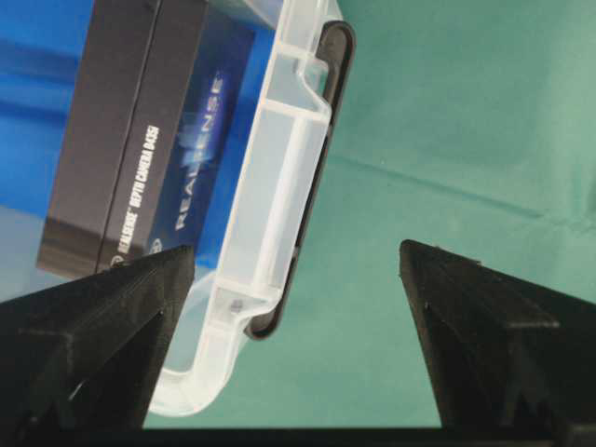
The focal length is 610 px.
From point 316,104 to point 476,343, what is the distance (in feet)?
0.428

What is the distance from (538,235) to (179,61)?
0.238 meters

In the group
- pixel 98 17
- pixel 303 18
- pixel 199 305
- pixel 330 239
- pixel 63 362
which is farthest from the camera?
pixel 330 239

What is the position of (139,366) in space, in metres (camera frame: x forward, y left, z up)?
(0.129, 0.033, -0.029)

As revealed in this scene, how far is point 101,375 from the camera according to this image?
0.123 metres

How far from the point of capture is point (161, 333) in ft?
0.466

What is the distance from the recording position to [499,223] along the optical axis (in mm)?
373

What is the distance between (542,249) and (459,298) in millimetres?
282

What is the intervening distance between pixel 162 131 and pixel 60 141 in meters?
0.137

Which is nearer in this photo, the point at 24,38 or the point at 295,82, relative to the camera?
the point at 295,82

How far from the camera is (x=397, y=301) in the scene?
392 mm

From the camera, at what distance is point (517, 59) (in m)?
0.355

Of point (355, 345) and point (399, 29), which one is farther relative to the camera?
point (355, 345)

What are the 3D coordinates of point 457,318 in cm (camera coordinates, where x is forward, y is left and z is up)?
(11.8, -3.2, -1.7)

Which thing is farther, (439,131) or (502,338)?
(439,131)

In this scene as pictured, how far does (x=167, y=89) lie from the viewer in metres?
0.268

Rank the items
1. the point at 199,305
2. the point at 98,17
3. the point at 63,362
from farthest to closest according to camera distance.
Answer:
the point at 199,305 > the point at 98,17 > the point at 63,362

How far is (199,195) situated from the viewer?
0.343m

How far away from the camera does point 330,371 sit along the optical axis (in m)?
0.408

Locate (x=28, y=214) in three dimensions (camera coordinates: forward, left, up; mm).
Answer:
(393, 173, 10)

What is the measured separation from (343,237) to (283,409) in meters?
0.128

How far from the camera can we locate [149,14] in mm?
263

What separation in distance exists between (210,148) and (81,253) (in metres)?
0.091
